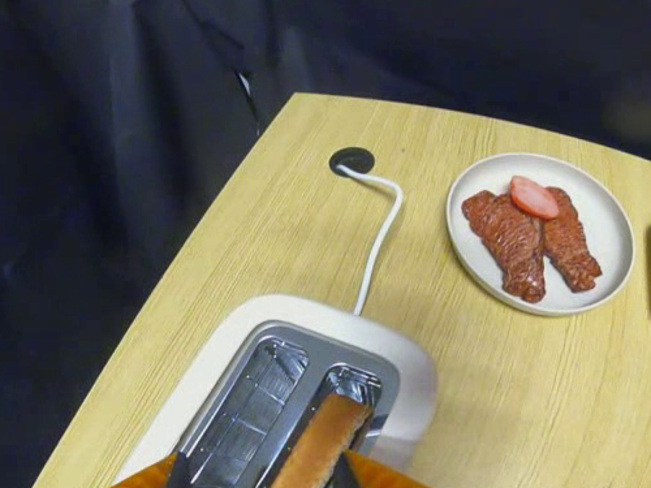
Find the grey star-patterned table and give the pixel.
Not found
What is the depth value of the toaster at pixel 277,445?
6.9 inches
Find the wooden table. Give the pixel, then the depth in inches.
533,411, 12.0 inches
Point to the grommet, then give the depth in inches.
352,162, 21.1 inches
What's the z-distance of the spot at 586,325 from the camera?
13.5 inches
How far is the white plate from where the picture was taken?
14.9 inches
